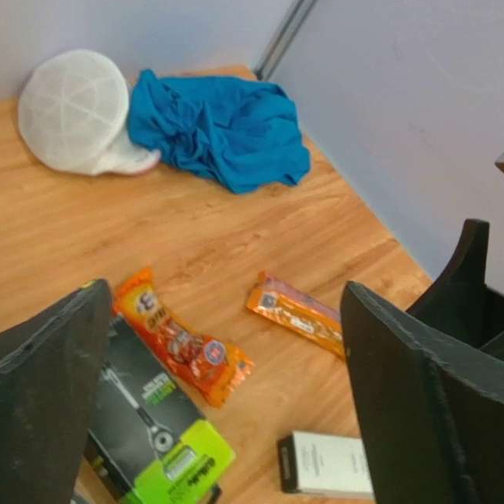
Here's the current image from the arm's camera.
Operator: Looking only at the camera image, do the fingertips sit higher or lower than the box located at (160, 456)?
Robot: higher
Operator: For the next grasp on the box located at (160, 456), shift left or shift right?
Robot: left
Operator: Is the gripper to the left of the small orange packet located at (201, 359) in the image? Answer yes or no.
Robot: no
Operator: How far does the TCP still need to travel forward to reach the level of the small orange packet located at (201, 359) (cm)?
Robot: 16.5
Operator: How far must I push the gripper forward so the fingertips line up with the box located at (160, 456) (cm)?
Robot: 5.2
